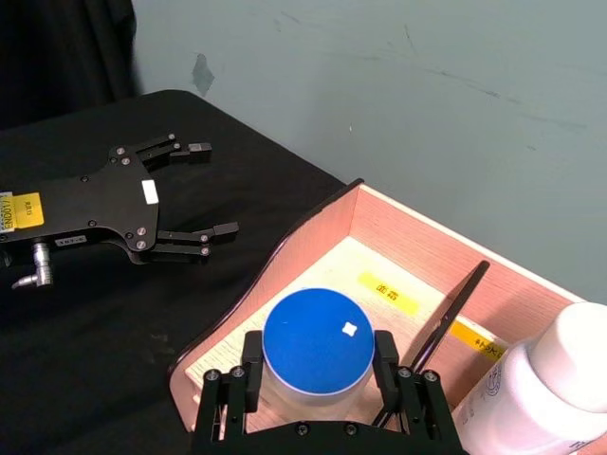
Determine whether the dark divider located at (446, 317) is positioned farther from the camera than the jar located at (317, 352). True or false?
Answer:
true
